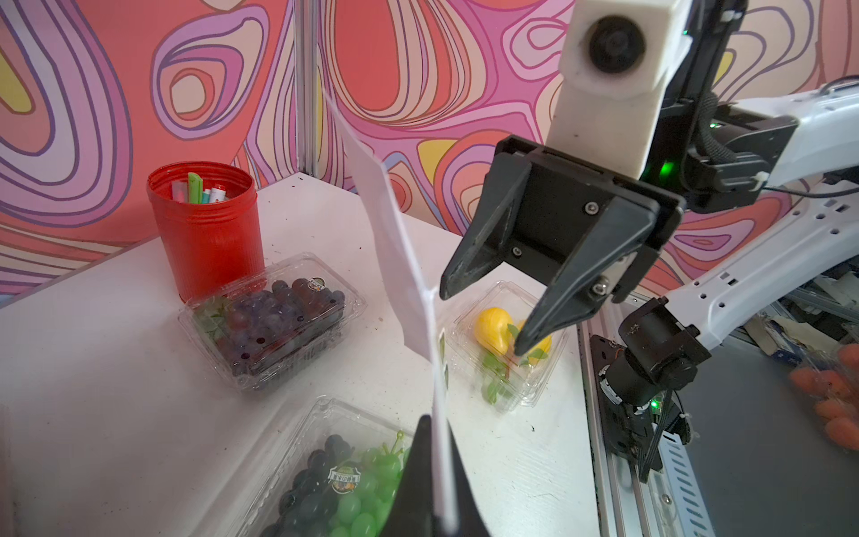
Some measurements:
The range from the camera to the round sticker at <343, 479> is 24.1 centimeters.
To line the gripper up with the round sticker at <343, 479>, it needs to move 7.0 centimeters left.
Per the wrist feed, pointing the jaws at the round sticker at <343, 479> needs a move down.
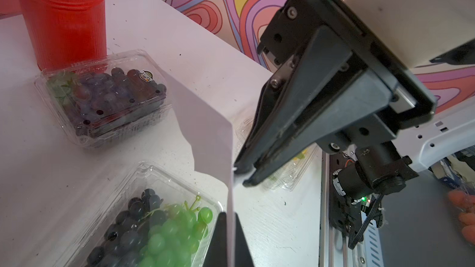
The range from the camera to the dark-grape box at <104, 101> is 28.6 centimeters.
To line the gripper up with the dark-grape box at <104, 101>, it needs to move 17.2 centimeters left.
